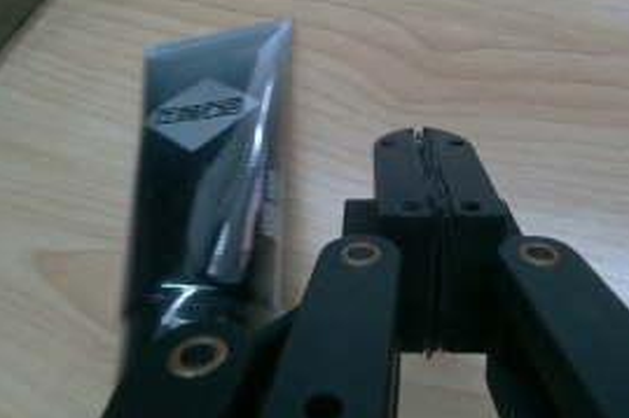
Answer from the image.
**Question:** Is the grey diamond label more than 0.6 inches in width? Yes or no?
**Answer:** yes

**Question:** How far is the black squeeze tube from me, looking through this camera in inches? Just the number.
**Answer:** 6.0

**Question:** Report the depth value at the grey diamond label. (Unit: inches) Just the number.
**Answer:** 6.7

